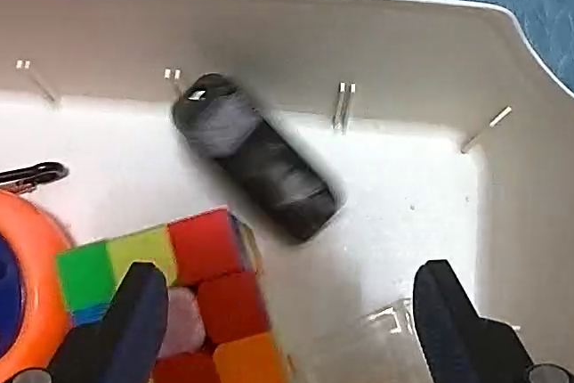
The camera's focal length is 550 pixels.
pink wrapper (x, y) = not in this picture
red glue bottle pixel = red glue bottle not found
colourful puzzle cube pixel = column 214, row 304
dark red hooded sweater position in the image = no dark red hooded sweater visible
